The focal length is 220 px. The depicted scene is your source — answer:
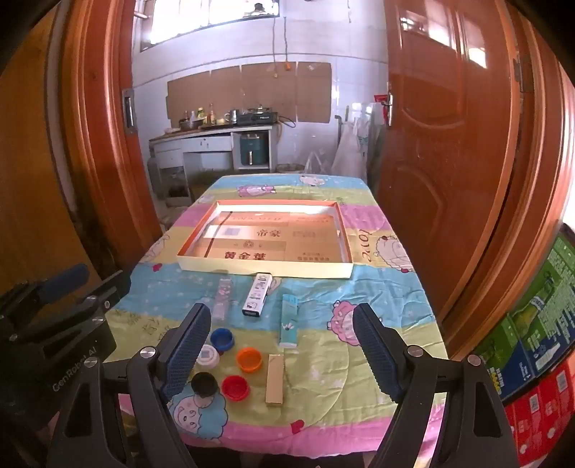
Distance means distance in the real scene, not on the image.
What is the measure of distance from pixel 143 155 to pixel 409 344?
308.5cm

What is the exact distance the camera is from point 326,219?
500 millimetres

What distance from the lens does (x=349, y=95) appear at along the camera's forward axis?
175.9 cm

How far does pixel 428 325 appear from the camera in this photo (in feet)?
0.861

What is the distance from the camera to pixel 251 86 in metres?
1.788

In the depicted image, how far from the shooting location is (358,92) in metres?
1.729

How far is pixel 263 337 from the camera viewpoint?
269 millimetres

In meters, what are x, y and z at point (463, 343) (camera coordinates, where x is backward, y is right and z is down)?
(-0.459, 0.547, 0.293)

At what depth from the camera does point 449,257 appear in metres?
0.547

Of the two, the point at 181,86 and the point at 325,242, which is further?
the point at 181,86

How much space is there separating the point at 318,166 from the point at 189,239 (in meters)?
1.241

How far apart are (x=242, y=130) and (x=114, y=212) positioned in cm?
153.2

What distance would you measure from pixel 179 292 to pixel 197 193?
191.0 cm

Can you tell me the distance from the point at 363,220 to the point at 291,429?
0.464m

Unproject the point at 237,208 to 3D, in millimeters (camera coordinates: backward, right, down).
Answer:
(-540, -115, -95)

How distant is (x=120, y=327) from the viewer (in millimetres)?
258

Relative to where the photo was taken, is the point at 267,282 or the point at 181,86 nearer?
the point at 267,282

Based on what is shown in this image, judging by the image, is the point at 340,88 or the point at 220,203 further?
the point at 340,88

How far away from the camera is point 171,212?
4.666 feet

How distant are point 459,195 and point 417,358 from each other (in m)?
0.649

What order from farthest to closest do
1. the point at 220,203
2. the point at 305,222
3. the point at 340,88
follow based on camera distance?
the point at 340,88
the point at 220,203
the point at 305,222

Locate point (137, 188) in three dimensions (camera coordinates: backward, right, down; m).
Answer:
(-0.375, -0.301, -0.120)

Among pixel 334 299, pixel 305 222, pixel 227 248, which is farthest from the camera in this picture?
pixel 305 222
